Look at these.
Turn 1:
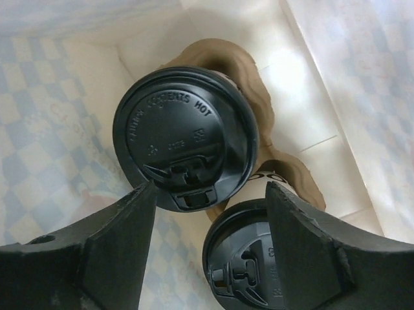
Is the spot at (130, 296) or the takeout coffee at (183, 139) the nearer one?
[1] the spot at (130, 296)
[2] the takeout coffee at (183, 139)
[1] the spot at (130, 296)
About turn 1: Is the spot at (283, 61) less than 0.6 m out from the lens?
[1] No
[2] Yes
[2] Yes
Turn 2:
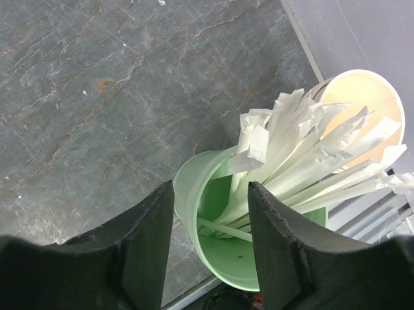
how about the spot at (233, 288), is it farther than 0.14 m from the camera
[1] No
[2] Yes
[2] Yes
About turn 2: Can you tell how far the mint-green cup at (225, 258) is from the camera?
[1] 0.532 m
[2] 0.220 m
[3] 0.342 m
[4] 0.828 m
[2] 0.220 m
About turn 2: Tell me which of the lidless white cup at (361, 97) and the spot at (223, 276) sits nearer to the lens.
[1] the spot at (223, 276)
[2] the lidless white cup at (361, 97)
[1] the spot at (223, 276)
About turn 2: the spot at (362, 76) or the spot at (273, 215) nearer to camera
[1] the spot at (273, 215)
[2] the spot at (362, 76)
[1] the spot at (273, 215)
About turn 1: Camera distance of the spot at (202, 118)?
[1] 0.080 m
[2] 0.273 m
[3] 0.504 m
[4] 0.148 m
[4] 0.148 m
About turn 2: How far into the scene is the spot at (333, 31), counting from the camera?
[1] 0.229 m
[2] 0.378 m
[2] 0.378 m
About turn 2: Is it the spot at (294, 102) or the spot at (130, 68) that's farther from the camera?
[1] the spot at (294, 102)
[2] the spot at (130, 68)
[2] the spot at (130, 68)
